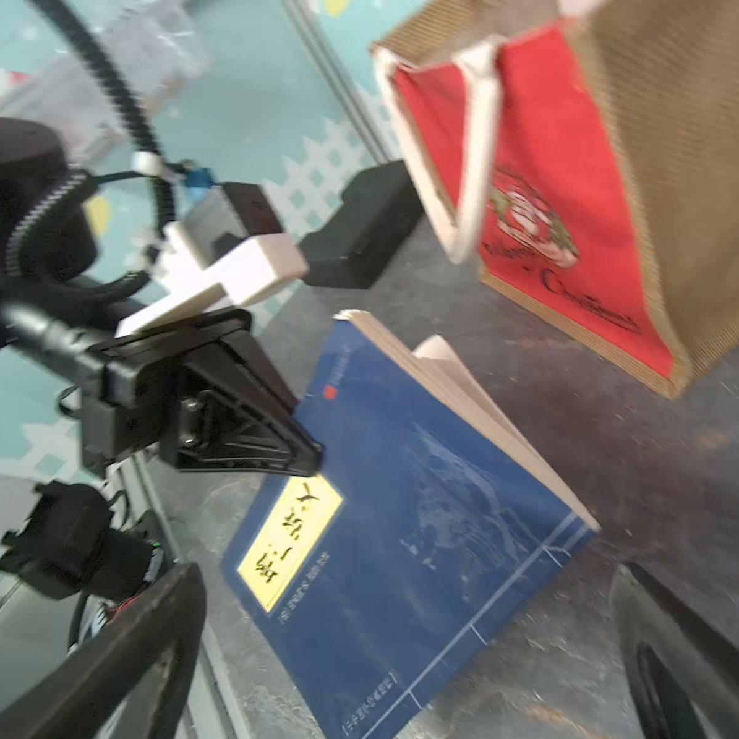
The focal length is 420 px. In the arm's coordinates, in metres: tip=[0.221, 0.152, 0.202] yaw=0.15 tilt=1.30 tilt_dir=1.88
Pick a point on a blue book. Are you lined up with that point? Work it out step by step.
Blue book: at (384, 560)
Spot straight below the gripper: (606, 718)
Gap right in the picture ~ -0.059 m
Gap up in the picture ~ 0.044 m
Picture right, in the arm's axes = (cos(yaw), sin(yaw)) = (cos(0.15), sin(0.15)) = (0.989, 0.149)
Picture up, in the arm's axes = (-sin(yaw), cos(yaw)) = (-0.149, 0.989)
Move = gap right * picture right + gap up * picture up = -0.059 * (0.989, 0.149) + 0.044 * (-0.149, 0.989) = (-0.065, 0.035) m
Target = tip + move = (0.221, 0.152) + (-0.065, 0.035) = (0.156, 0.187) m
Distance to move = sqrt((-0.065)**2 + 0.035**2) = 0.074 m
Lined up (within 0.02 m)? 0.074 >= 0.02, so no
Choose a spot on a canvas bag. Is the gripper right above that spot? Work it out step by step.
Canvas bag: at (636, 145)
Spot straight below the gripper: (606, 718)
Gap right in the picture ~ 0.103 m
Gap up in the picture ~ 0.157 m
Picture right, in the arm's axes = (cos(yaw), sin(yaw)) = (cos(0.15), sin(0.15)) = (0.989, 0.149)
Picture up, in the arm's axes = (-sin(yaw), cos(yaw)) = (-0.149, 0.989)
Move = gap right * picture right + gap up * picture up = 0.103 * (0.989, 0.149) + 0.157 * (-0.149, 0.989) = (0.078, 0.171) m
Target = tip + move = (0.221, 0.152) + (0.078, 0.171) = (0.299, 0.323) m
Distance to move = sqrt(0.078**2 + 0.171**2) = 0.188 m
Lined up (within 0.02 m)? 0.188 >= 0.02, so no
